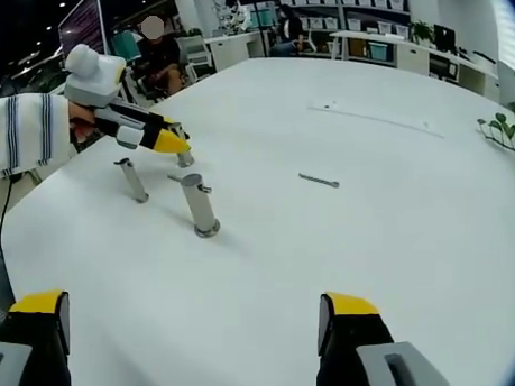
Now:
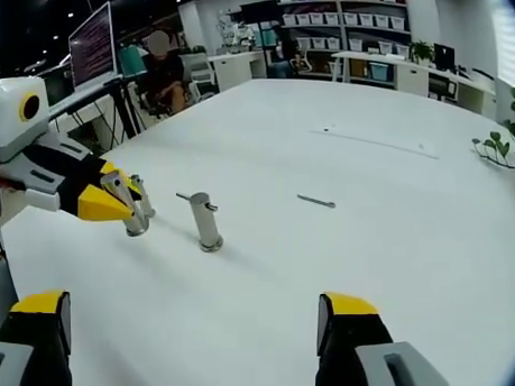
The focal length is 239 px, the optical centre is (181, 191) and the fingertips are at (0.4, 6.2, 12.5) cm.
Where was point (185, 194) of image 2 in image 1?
[176, 176]
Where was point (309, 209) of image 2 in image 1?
[309, 188]
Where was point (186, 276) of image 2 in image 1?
[182, 262]
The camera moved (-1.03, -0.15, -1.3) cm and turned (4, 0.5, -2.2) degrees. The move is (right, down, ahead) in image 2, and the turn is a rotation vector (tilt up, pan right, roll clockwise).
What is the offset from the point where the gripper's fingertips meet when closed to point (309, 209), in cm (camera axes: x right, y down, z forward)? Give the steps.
Same point in image 1: (309, 188)
Lens distortion: too large to triangulate
Estimated depth ~ 25.9 cm
Right of the camera ~ 15.5 cm
Down from the camera ~ 2.1 cm
From the fingertips = (right, down, depth) - fingertips = (15.5, 2.1, 25.9) - (0.4, 6.2, 12.5) = (15.1, -4.1, 13.4) cm
Would the fingertips close on that exact spot? no
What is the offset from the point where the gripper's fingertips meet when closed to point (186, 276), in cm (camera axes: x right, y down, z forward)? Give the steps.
Same point in image 1: (182, 262)
Lens distortion: too large to triangulate
Estimated depth ~ 23.0 cm
Right of the camera ~ 0.5 cm
Down from the camera ~ 8.6 cm
From the fingertips = (right, down, depth) - fingertips = (0.5, 8.6, 23.0) - (0.4, 6.2, 12.5) = (0.1, 2.4, 10.5) cm
Would the fingertips close on that exact spot? no
